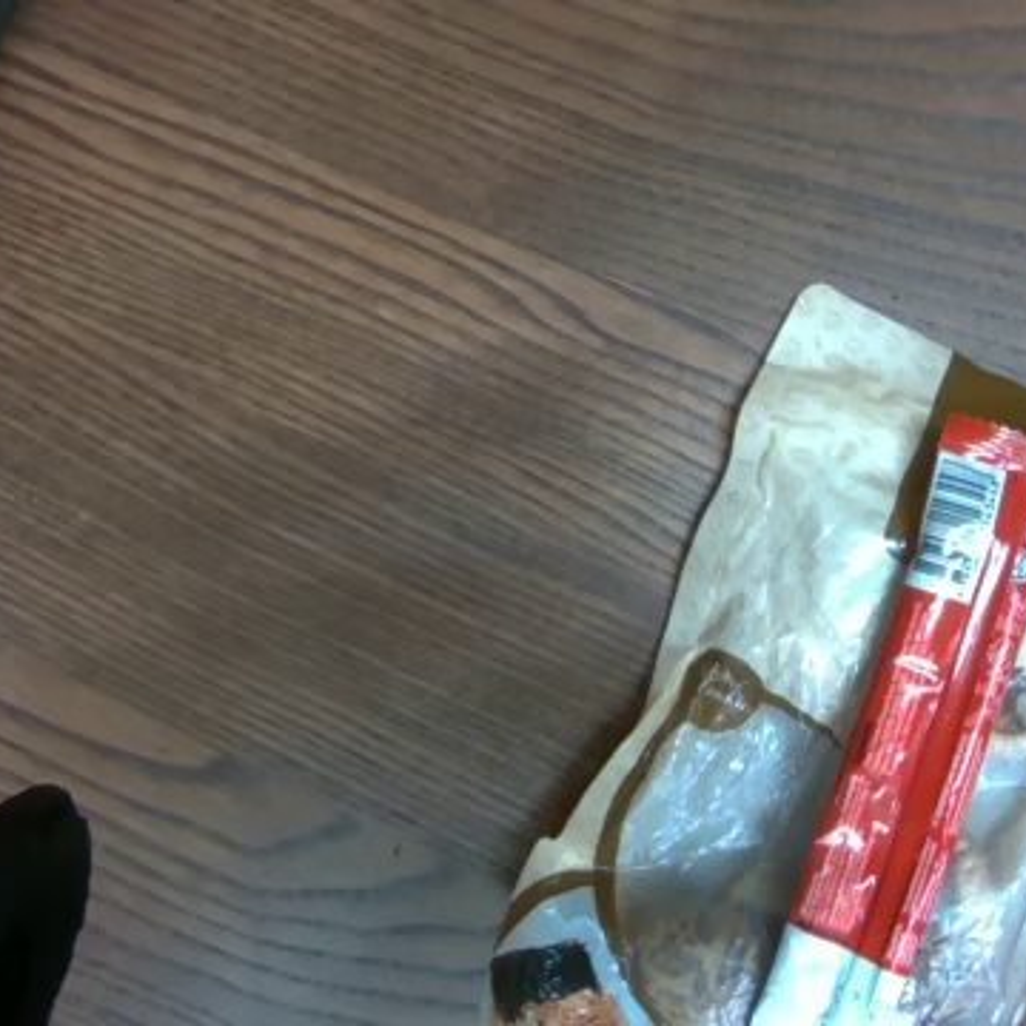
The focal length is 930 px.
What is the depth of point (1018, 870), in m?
0.22
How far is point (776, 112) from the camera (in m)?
0.25
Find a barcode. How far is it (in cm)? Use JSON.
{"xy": [970, 483], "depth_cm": 21.3}
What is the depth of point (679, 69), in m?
0.26
